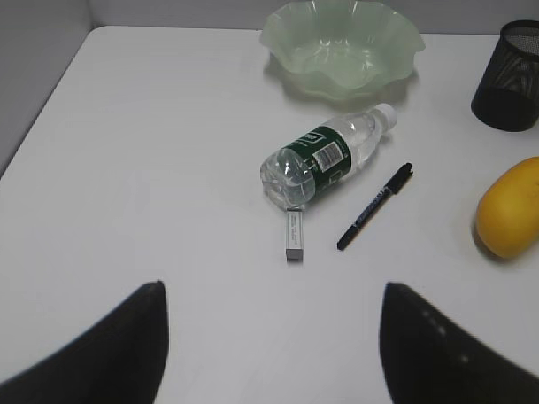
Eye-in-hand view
lateral offset of the bottle seen at 336,150 from the gripper fingers?

0.064 metres to the right

Tell me the sideways distance I'd have to cover to line up with the black pen seen at 403,174.

0.141 metres to the right

How far forward until the jaws are level with the black pen seen at 403,174?

0.344 metres

In order to align with the eraser seen at 295,248, should the arm translate left or right?

right

How far should the end effector advance along its axis to be level with the eraser seen at 295,248?

0.253 metres

